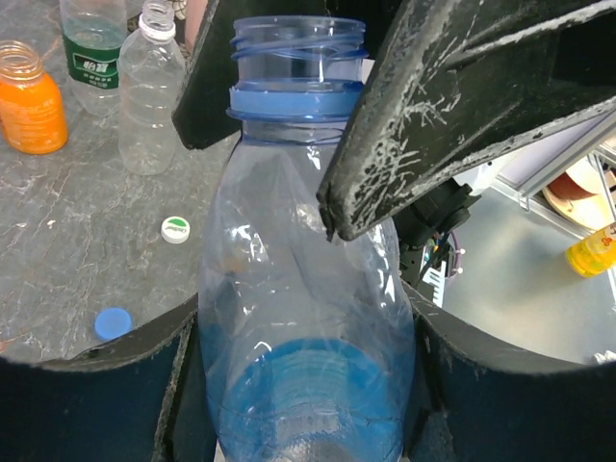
1. is the camera less than 70 centimetres away from the uncapped orange bottle at (x=32, y=97)
yes
2. Depth estimate for the spot at pixel (x=275, y=374), please. Use centimeters. Tell me briefly.
It's roughly 8.3 centimetres from the lens.
3. Say which is more distant from the camera: the spot at pixel (x=419, y=356) or the spot at pixel (x=193, y=56). Tell me briefly.
That's the spot at pixel (x=193, y=56).
4. I need to know which is nearer the camera, the spot at pixel (x=377, y=126) or the spot at pixel (x=266, y=209). Tell me briefly.
the spot at pixel (x=377, y=126)
